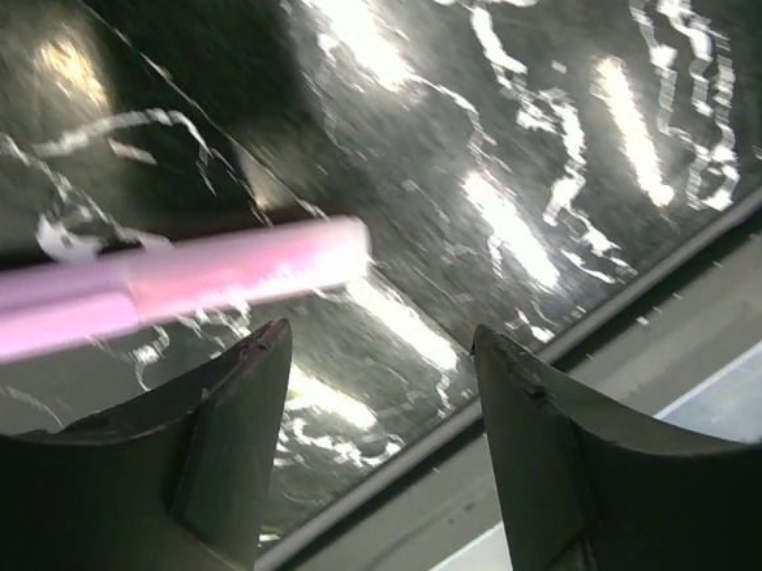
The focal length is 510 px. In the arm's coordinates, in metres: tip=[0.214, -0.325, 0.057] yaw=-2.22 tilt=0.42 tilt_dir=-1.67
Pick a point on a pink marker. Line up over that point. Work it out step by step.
Pink marker: pixel (42, 309)
Spot straight below the gripper: (349, 262)
Error right in the picture ≈ -0.089 m
Error up in the picture ≈ 0.011 m (measured parallel to the ground, though from here the point appears below the landing spot)
Picture right, in the arm's axes = (cos(yaw), sin(yaw)) = (cos(-2.22), sin(-2.22)) = (-0.605, -0.797)
Picture up, in the arm's axes = (-sin(yaw), cos(yaw)) = (0.797, -0.605)
Move = error right × picture right + error up × picture up = -0.089 × (-0.605, -0.797) + 0.011 × (0.797, -0.605) = (0.063, 0.064) m
Target = tip + move = (0.214, -0.325) + (0.063, 0.064) = (0.277, -0.261) m
Distance to move = √(0.063² + 0.064²) = 0.090 m
Lined up already (within 0.02 m)? 0.090 ≥ 0.02, so no
